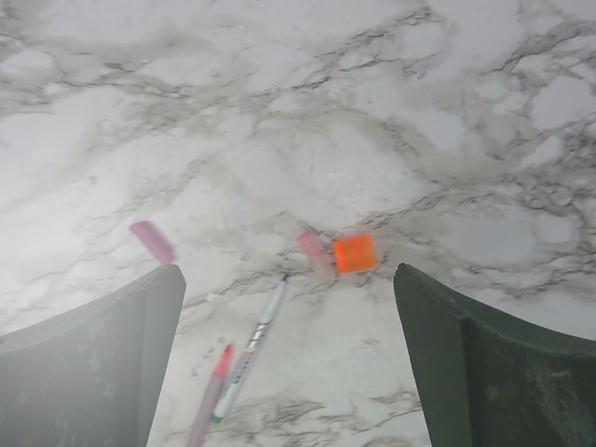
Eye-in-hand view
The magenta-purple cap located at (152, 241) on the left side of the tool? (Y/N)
Y

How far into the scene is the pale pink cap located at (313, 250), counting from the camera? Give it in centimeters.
It's 29.8 cm away.

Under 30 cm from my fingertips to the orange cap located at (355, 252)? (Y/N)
Y

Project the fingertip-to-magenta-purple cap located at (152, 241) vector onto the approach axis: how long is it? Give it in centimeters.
I'd say 9.5 cm.

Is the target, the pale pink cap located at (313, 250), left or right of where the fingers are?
Right.

